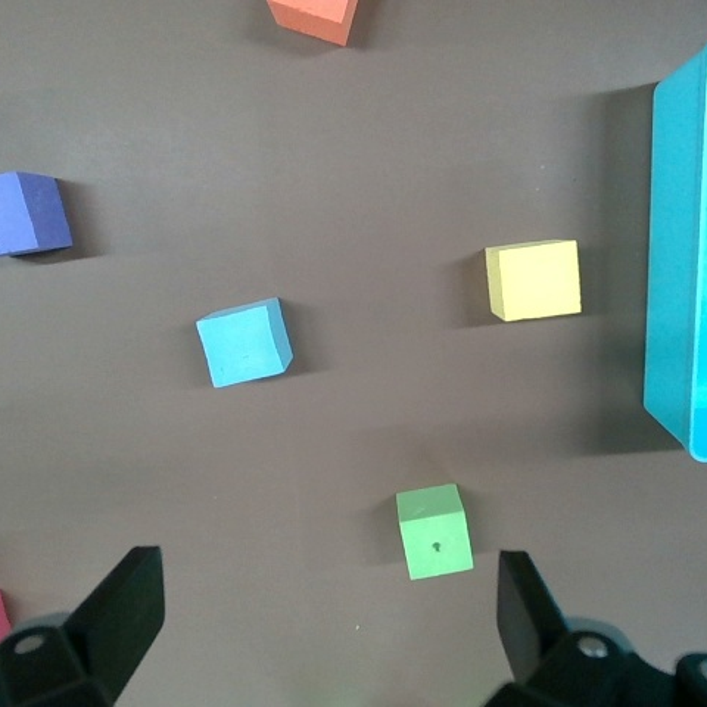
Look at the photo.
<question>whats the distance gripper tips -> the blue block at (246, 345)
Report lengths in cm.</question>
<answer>Around 33.8cm to the blue block at (246, 345).</answer>
